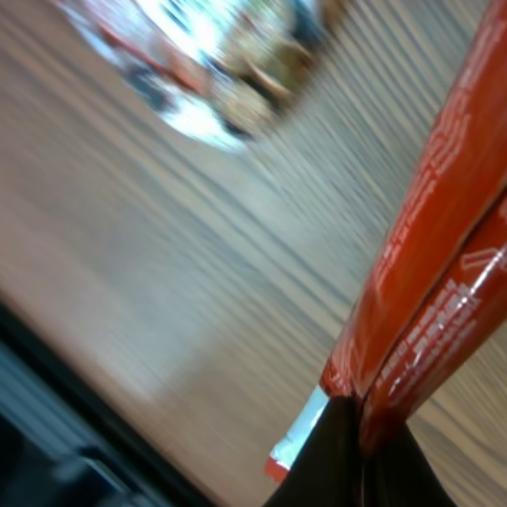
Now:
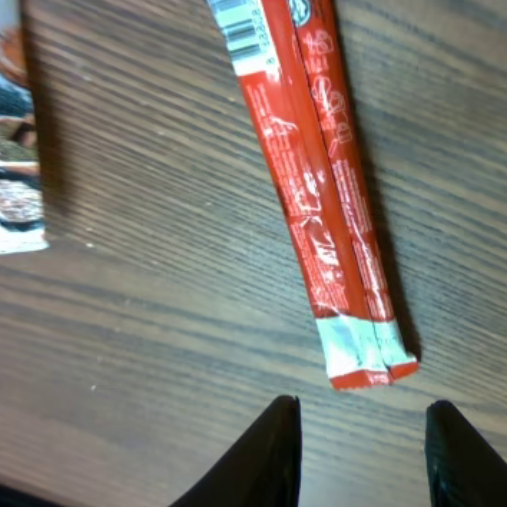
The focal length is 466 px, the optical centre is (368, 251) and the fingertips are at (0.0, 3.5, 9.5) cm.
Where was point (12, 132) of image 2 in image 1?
[292, 59]
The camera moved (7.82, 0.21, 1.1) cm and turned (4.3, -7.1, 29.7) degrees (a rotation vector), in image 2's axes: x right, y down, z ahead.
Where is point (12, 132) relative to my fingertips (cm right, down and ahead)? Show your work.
In image 1: (292, 59)
Lens distortion: small
With the camera's turn undone = (292, 59) rotated by (-4.3, 7.1, -29.7) degrees = (277, 146)
Parallax in x = 277 - 12 = 265 px
Pixels from centre = 277 - 368 = -91 px
Depth = (focal length * move right - pixels from centre * move ahead) / parallax = (466 * 7.82 - (-91) * 1.1) / 265 = (3644.12 - (-100.1)) / 265 = 3744.22 / 265 = 14.1 cm
Right of the camera = (x - centre x) * depth / focal length = (12 - 368) * 14.1 / 466 = -10.8 cm
Down from the camera = (y - centre y) * depth / focal length = (132 - 251) * 14.1 / 466 = -3.6 cm
From the fingertips = (right, down, depth) - fingertips = (-10.8, -3.6, 14.1) - (0.0, 3.5, 9.5) = (-10.8, -7.1, 4.6) cm
If I closed now, would that point be between the fingertips? no
